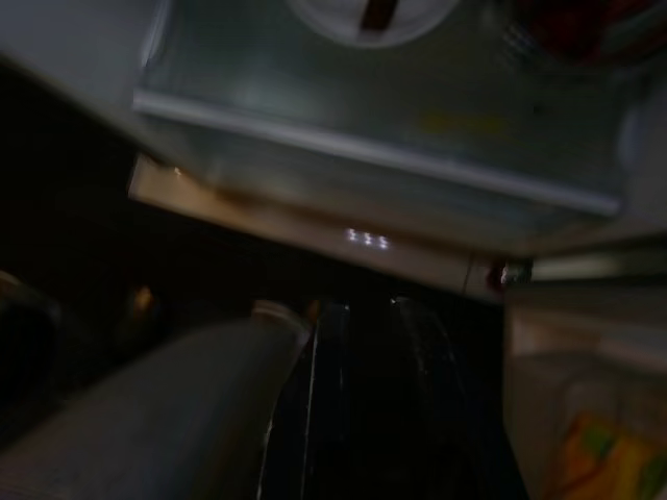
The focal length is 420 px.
<question>From the camera, how far is the point at (509, 53), in cm?</question>
<answer>40.4 cm.</answer>
<question>Which is at a greater distance from the camera, the point at (217, 119) or the point at (170, 204)?</question>
<answer>The point at (170, 204).</answer>
<question>For this image, determine the depth of the point at (621, 195). Report lengths in cm.</question>
<answer>38.6 cm.</answer>
<question>What's the distance from my viewpoint to the point at (602, 181), in cm?</question>
<answer>39.8 cm.</answer>
<question>Of the point at (564, 49) and the point at (463, 188), which lies nearer to the camera?</question>
<answer>The point at (564, 49).</answer>
<question>How distant is the point at (621, 195) from the point at (217, 119), in cm?</question>
<answer>40.0 cm.</answer>
